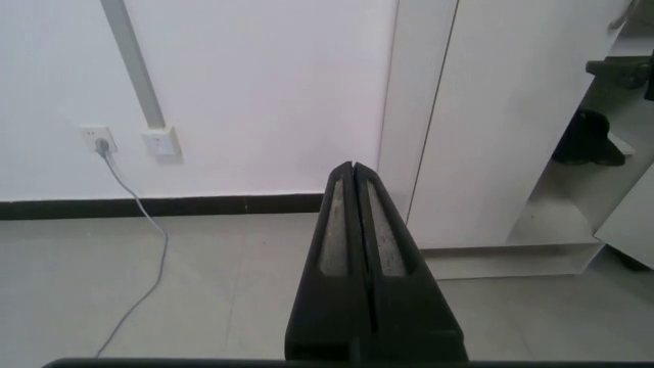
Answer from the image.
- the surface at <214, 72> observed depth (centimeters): 69.0
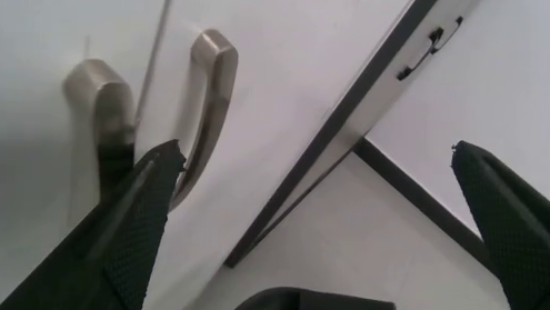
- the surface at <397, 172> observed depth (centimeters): 103.9
